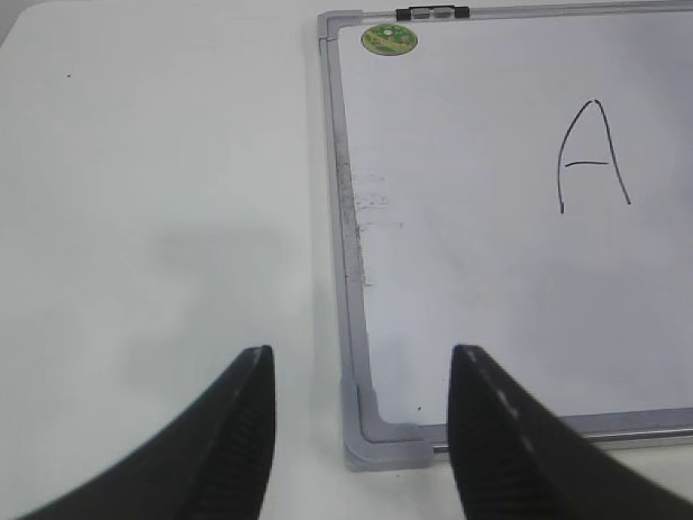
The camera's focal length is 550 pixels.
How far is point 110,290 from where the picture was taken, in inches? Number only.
14.6

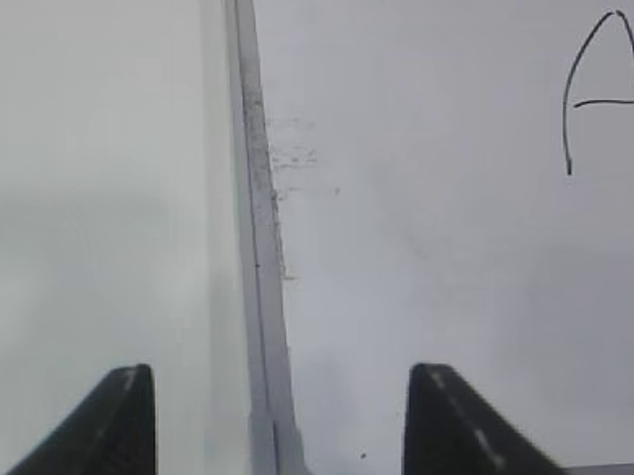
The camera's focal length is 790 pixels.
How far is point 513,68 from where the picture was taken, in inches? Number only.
17.8

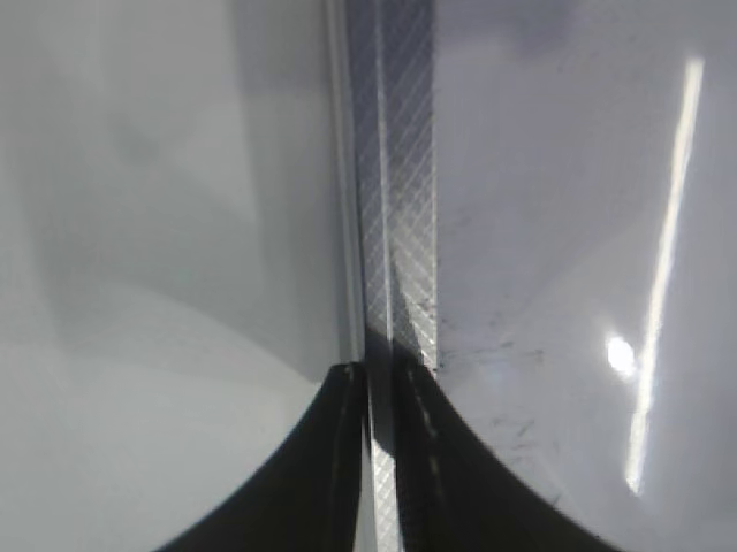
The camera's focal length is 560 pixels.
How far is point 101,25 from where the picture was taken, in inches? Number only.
3.6

